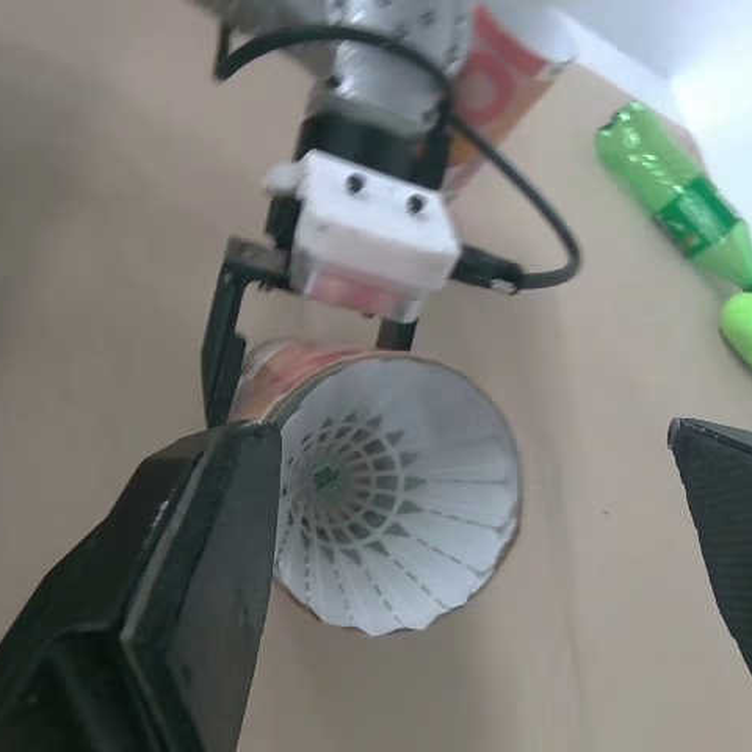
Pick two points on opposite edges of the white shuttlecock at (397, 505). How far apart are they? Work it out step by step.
Physical size ≈ 6.6 cm
Opposite edges: (396, 353), (398, 630)
Size in the image = sqrt((398 - 396)^2 + (630 - 353)^2) = 277 px
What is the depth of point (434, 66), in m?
0.222
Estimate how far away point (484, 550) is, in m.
0.159
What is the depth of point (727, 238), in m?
0.583
